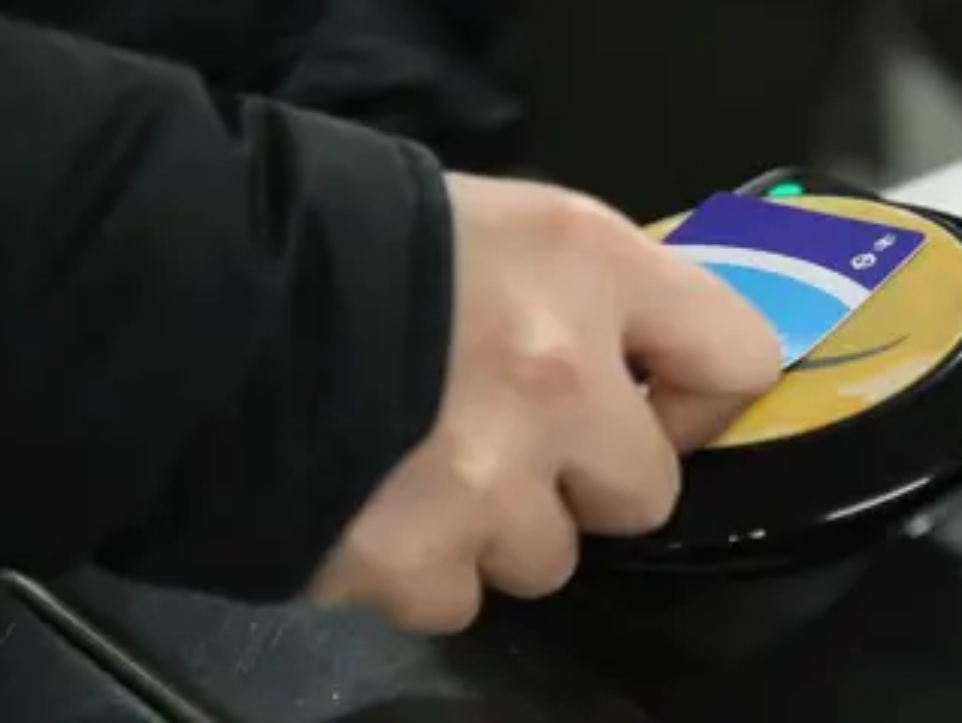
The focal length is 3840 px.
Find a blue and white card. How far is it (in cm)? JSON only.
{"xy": [794, 261], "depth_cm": 91.8}
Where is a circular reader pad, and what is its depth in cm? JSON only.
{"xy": [872, 406], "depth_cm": 84.6}
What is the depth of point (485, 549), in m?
0.823
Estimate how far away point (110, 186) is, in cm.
78.2
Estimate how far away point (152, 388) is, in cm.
77.8
